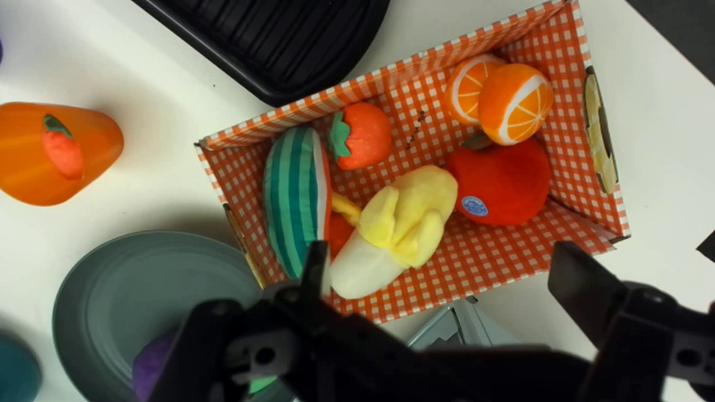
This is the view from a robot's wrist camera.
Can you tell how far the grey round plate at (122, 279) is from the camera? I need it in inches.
16.5 inches
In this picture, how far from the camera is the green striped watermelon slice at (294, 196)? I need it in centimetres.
30.4 centimetres
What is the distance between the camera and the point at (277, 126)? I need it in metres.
0.301 metres
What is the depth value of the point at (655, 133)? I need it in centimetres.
37.3 centimetres
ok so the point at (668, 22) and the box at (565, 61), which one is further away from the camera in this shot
the point at (668, 22)
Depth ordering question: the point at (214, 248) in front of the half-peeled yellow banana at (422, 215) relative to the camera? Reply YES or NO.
NO
